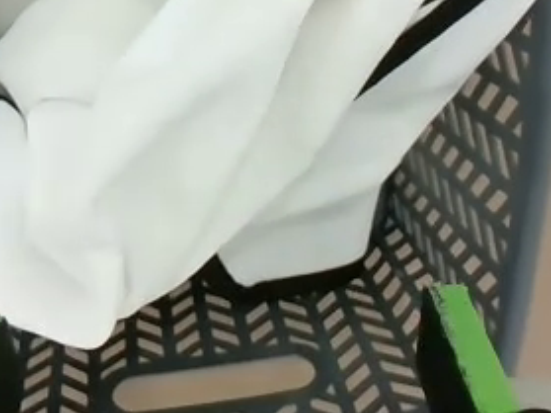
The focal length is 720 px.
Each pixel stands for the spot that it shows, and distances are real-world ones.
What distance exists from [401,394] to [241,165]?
14.6cm

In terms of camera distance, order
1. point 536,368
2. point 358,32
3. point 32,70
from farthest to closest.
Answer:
point 536,368, point 32,70, point 358,32

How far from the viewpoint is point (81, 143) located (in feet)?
0.563

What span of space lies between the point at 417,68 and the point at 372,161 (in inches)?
1.97

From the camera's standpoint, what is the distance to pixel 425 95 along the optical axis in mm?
236

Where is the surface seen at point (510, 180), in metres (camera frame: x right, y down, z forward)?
(0.080, -0.008, 0.237)

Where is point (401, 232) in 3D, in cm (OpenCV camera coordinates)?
(6.1, 1.3, 34.7)

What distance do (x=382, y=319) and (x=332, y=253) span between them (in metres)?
0.038

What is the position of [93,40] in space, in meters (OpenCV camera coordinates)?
(-0.048, -0.043, 0.180)

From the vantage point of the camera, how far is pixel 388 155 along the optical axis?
0.263 m

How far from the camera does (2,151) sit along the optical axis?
183mm

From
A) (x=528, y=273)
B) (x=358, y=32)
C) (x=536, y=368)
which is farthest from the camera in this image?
(x=536, y=368)

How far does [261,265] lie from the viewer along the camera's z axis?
298 millimetres

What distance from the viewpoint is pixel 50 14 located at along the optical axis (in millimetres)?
184

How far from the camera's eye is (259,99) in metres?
0.168

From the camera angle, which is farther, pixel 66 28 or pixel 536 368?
pixel 536 368

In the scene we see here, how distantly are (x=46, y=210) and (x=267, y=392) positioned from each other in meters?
0.149

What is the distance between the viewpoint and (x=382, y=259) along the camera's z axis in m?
0.355

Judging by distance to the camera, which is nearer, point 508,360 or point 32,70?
point 32,70

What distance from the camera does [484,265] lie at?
0.869 feet

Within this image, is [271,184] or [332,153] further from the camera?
[332,153]

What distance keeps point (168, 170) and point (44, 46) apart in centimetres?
5.1

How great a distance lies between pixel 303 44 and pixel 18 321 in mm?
106
